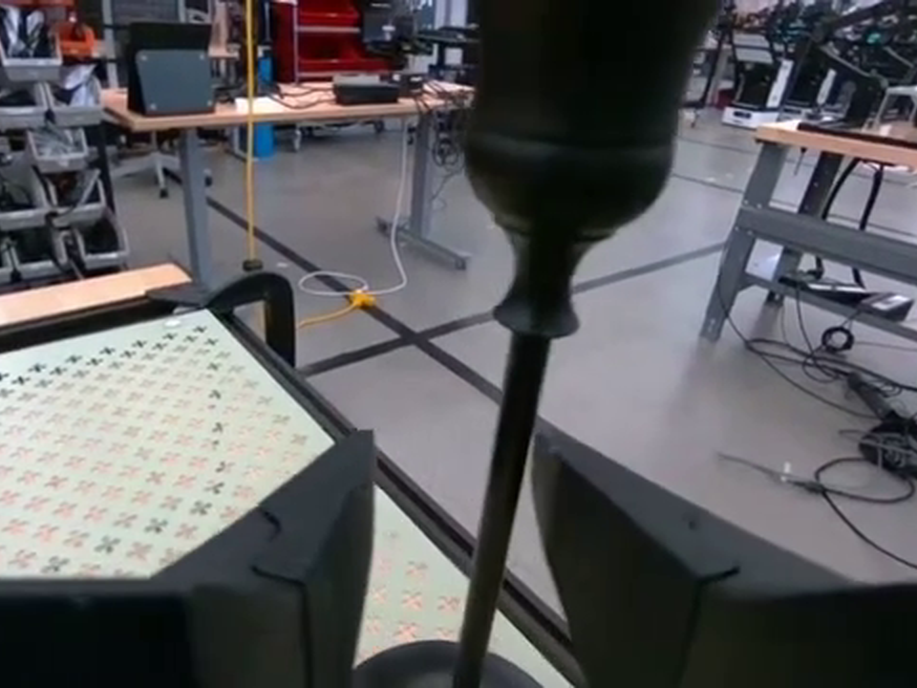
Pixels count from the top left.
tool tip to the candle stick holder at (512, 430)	2.0cm
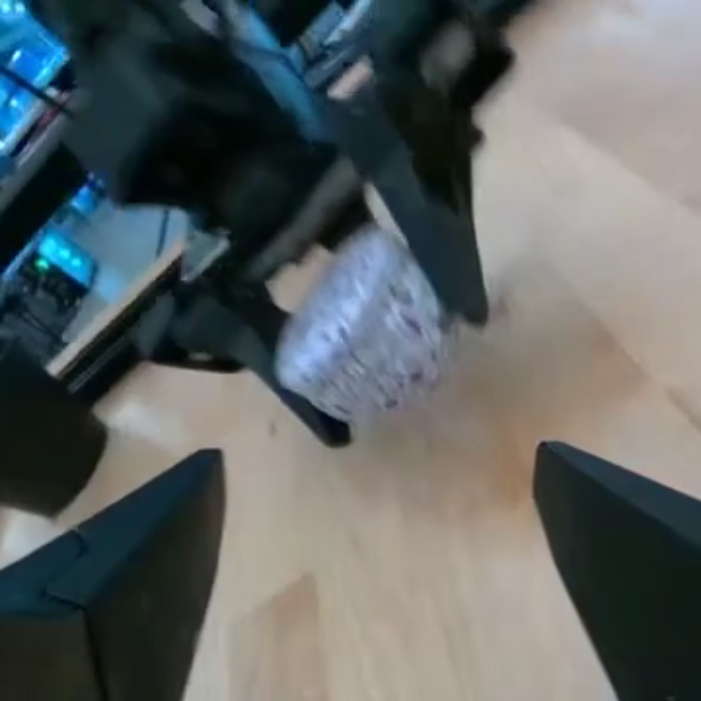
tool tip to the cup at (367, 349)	10.0cm
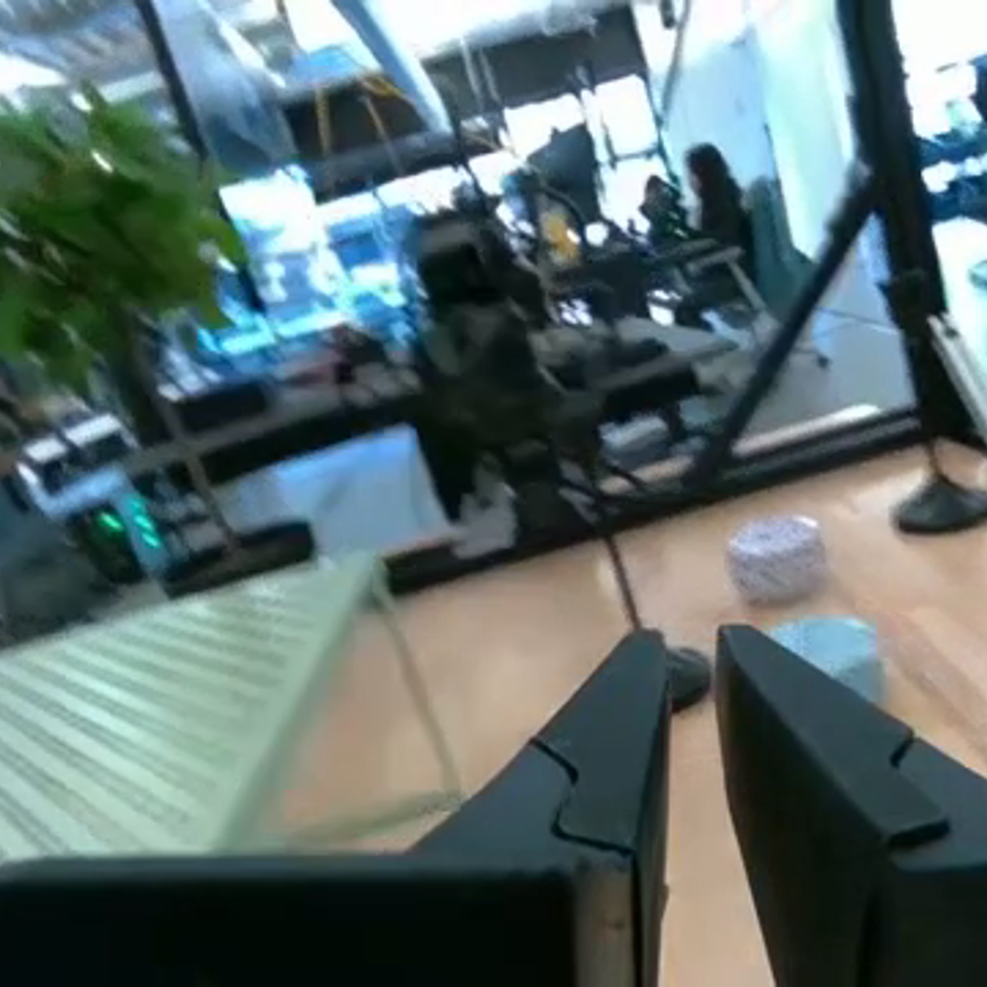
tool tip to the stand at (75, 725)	30.1cm
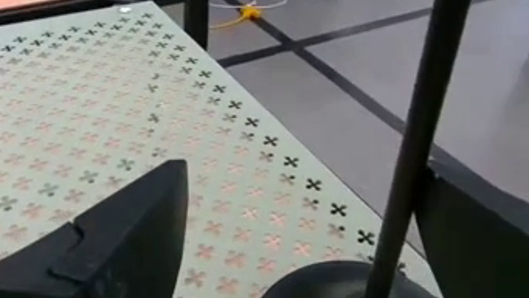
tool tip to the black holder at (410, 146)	2.5cm
